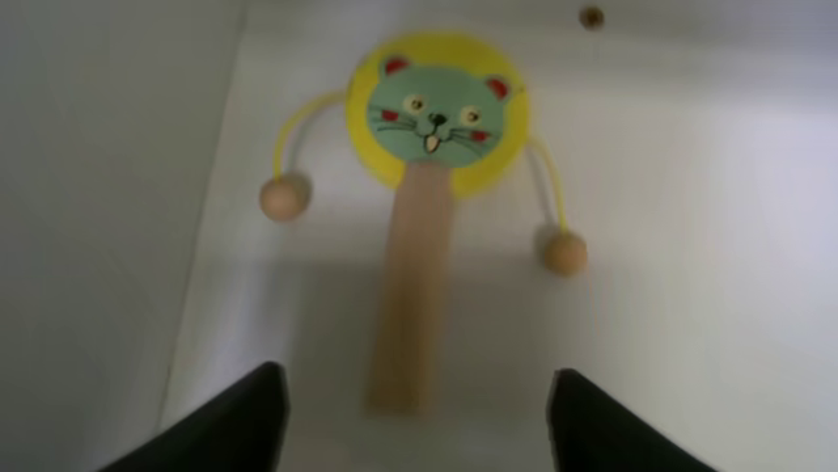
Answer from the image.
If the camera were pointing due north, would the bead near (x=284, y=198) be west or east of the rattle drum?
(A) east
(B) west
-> (B)
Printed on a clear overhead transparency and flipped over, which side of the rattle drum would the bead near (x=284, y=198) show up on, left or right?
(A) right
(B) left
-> (A)
